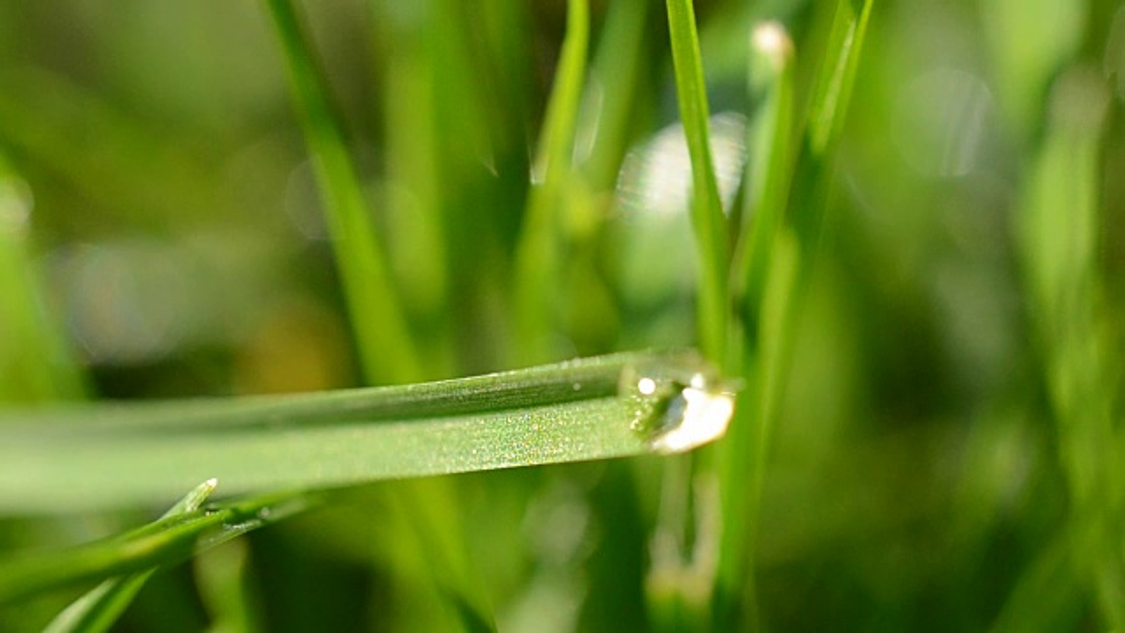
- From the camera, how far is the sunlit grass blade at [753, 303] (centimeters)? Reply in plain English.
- It's roughly 6.5 cm from the lens.
